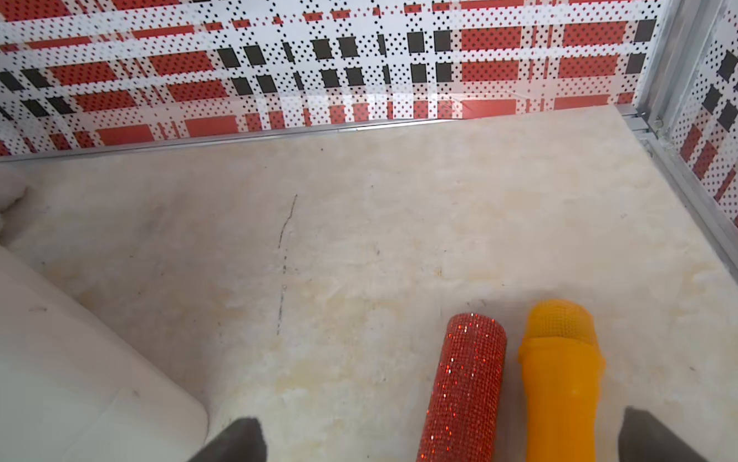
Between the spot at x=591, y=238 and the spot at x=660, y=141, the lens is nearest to the spot at x=591, y=238.
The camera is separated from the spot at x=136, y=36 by 477 mm.
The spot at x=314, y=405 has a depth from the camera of 252 mm.
